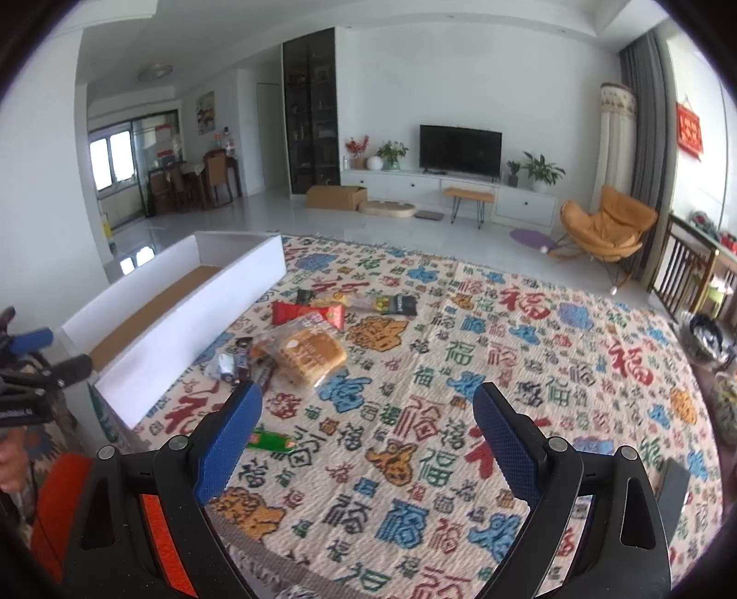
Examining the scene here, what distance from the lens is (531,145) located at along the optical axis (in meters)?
2.126

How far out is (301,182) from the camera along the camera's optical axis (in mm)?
3394

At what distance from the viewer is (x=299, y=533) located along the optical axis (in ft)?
0.684

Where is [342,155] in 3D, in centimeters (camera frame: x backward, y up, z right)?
(-299.6, 175.5, -24.7)

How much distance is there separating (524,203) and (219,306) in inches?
109.48

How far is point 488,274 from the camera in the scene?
635 millimetres

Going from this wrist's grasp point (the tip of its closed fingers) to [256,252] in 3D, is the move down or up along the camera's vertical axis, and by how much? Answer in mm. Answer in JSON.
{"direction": "up", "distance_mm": 142}

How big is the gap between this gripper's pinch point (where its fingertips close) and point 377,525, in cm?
20.0

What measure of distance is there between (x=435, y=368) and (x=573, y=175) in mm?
2894

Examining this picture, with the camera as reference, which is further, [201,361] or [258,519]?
[201,361]

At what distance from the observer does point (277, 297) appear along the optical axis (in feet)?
1.880

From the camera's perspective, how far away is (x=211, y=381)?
0.380 meters

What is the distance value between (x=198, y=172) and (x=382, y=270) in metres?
4.113

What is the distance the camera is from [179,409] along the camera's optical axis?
0.329m

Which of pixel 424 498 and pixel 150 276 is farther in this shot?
pixel 150 276

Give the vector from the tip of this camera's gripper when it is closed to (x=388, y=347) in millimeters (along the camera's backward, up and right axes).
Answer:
(-311, -30, 38)

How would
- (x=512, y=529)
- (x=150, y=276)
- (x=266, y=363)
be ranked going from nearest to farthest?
(x=512, y=529) < (x=266, y=363) < (x=150, y=276)

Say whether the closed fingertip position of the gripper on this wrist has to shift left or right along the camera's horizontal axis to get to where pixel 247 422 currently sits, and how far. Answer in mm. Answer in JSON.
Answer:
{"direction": "left", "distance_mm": 44}

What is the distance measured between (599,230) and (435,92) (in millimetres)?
2092

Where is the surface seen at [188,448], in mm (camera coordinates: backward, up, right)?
(-63, -41, -51)

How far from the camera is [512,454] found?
0.234 ft

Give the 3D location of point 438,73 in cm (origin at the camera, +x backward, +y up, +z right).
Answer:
(-217.5, 242.3, 78.3)

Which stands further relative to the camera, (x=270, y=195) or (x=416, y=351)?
(x=270, y=195)

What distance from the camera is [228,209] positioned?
348.3 centimetres

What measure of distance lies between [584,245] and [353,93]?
282.9cm

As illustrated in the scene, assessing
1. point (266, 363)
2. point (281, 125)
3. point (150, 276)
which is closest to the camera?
point (266, 363)

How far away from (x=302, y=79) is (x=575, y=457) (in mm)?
3901
